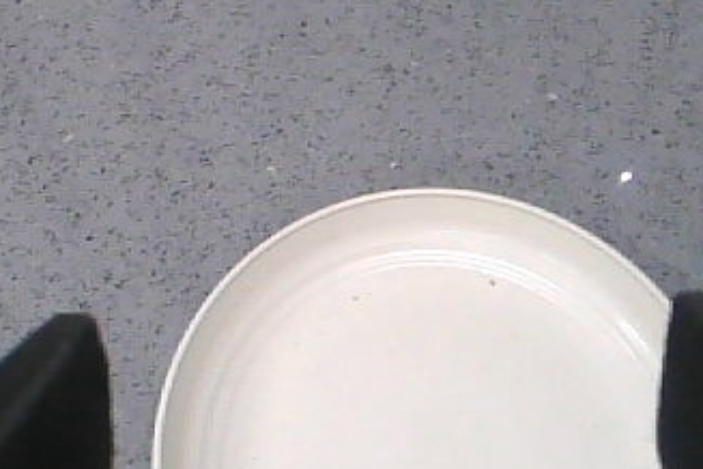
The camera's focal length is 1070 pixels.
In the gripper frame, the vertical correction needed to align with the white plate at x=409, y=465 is 0.180 m down.
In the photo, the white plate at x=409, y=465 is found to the right of the gripper.
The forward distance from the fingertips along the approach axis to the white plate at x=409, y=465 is 0.199 m.
